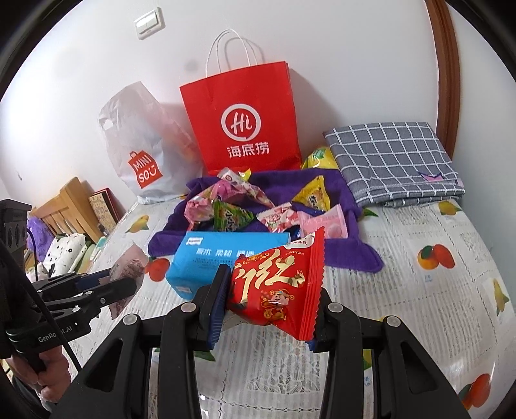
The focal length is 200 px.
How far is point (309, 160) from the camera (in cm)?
43.1
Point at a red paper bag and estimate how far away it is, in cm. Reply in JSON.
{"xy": [241, 112], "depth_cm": 36.2}
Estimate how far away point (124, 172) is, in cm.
45.3
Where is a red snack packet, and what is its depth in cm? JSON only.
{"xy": [276, 284], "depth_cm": 8.6}
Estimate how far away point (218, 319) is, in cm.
8.1
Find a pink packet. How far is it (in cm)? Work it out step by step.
Location: (332, 220)
Endpoints: (301, 229), (345, 220)
Apparent span = sqrt((345 - 301)^2 + (229 - 220)^2) = 45 px
Physical span: about 6.7 cm
Distance = focal length * physical span / apparent span = 200 * 6.7 / 45 = 29.8 cm
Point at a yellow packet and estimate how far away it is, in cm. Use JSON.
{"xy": [312, 195], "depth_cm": 33.5}
